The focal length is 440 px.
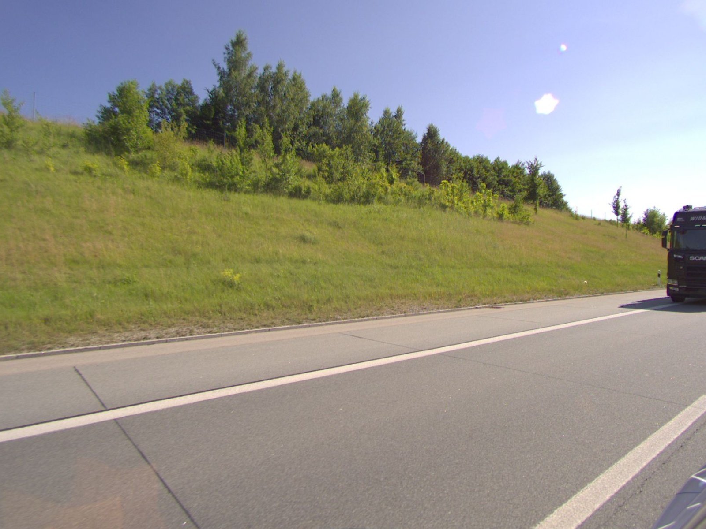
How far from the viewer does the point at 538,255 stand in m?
27.5

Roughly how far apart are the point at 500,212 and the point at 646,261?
557 inches

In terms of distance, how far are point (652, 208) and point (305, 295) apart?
3106 inches

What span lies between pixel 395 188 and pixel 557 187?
5465cm

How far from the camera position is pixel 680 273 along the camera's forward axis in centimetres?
1692

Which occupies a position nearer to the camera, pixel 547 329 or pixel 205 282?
pixel 547 329

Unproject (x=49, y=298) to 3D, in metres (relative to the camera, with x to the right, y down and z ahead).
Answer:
(-6.49, 0.70, 9.39)

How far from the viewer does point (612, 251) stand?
3887 centimetres

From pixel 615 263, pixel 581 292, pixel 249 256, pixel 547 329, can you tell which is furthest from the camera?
pixel 615 263

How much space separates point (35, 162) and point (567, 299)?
21998 mm

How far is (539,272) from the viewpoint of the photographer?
23.9 meters

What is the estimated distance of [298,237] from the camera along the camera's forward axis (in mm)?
17520

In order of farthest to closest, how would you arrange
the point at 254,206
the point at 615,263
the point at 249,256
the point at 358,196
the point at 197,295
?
the point at 615,263 > the point at 358,196 > the point at 254,206 > the point at 249,256 > the point at 197,295

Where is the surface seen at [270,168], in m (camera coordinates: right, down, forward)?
(-4.57, -5.13, 24.29)

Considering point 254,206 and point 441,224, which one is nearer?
point 254,206

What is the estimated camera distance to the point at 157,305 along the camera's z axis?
33.5 ft

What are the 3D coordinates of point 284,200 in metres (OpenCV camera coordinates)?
(-3.32, -2.99, 21.21)

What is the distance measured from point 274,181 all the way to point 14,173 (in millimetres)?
11060

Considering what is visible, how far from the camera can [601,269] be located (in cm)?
2803

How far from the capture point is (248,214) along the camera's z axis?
1852 cm

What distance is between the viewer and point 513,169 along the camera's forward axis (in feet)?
212

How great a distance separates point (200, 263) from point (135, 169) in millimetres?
8703

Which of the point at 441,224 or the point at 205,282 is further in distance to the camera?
the point at 441,224
